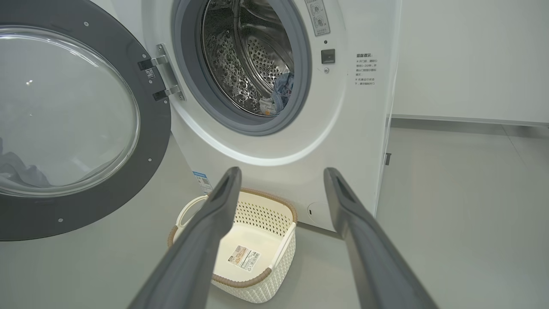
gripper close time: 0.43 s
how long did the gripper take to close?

0.43 s

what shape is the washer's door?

The door is round.

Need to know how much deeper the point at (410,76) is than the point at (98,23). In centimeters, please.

44.8 cm.

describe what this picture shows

A gripper's two fingers point toward a cream laundry basket on the floor in front of a white front-loading washing machine with its door open.

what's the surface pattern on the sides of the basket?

rows of small holes

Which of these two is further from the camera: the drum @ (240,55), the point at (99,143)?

The drum @ (240,55).

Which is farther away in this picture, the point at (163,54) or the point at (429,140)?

The point at (429,140).

